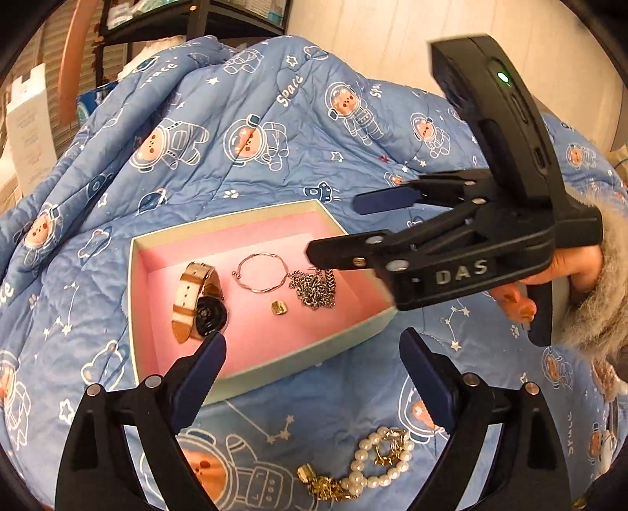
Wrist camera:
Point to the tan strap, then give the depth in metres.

186,303, 0.144 metres

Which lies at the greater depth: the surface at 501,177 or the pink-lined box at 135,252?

The pink-lined box at 135,252

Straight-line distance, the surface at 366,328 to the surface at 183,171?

Approx. 0.306 metres

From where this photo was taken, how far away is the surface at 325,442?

Approx. 0.137 metres

